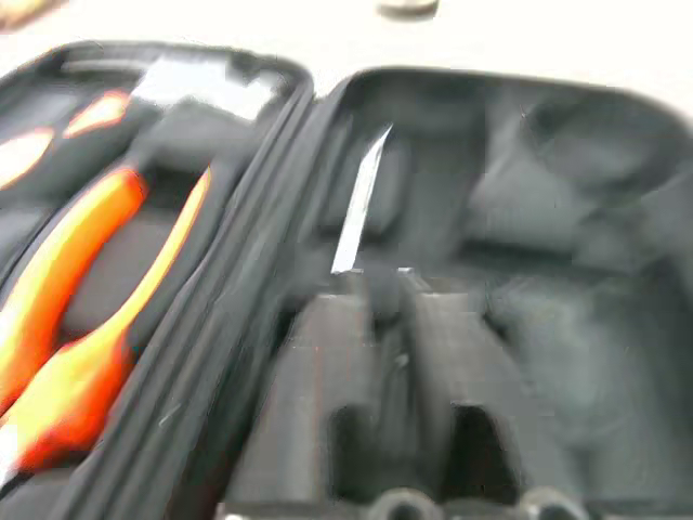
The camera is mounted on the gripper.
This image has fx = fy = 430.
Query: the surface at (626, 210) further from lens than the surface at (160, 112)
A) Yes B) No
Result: B
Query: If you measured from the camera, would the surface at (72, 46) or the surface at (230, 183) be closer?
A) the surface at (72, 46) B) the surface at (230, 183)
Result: B
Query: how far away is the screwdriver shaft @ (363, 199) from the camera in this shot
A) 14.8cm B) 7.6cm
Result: A
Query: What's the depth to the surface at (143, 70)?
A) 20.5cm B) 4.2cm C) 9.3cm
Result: A
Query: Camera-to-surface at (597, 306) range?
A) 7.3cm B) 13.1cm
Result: B
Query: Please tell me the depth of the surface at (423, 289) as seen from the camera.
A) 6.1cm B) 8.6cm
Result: B
